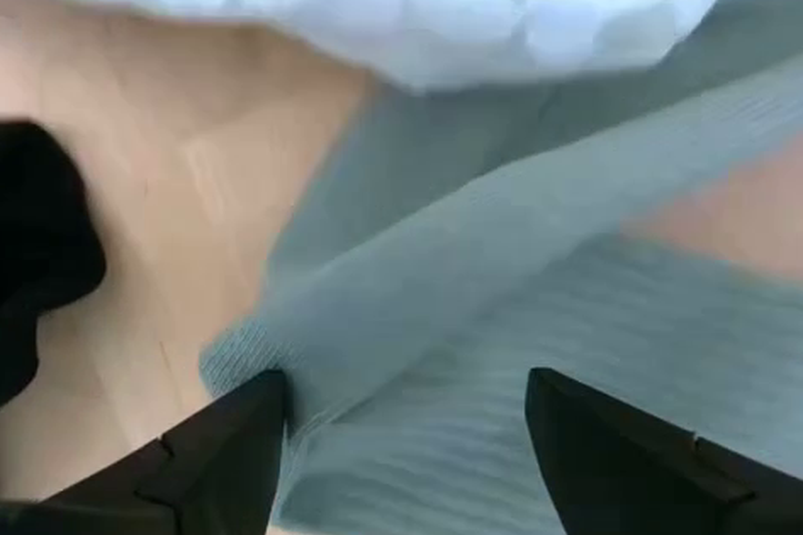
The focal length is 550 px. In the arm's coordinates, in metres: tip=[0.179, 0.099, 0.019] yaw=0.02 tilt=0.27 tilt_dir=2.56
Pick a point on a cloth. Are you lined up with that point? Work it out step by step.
Cloth: pixel (459, 275)
Where the gripper would land: (411, 368)
Gap right in the picture ≈ 0.009 m
Gap up in the picture ≈ 0.022 m
Picture right, in the arm's axes = (cos(yaw), sin(yaw)) = (cos(0.02), sin(0.02)) = (1.000, 0.020)
Picture up, in the arm's axes = (-sin(yaw), cos(yaw)) = (-0.020, 1.000)
Move = gap right × picture right + gap up × picture up = 0.009 × (1.000, 0.020) + 0.022 × (-0.020, 1.000) = (0.009, 0.022) m
Goal = tip + move = (0.179, 0.099) + (0.009, 0.022) = (0.188, 0.121) m
Length of the move = √(0.009² + 0.022²) = 0.024 m
Lined up (within 0.02 m)? 0.024 ≥ 0.02, so no
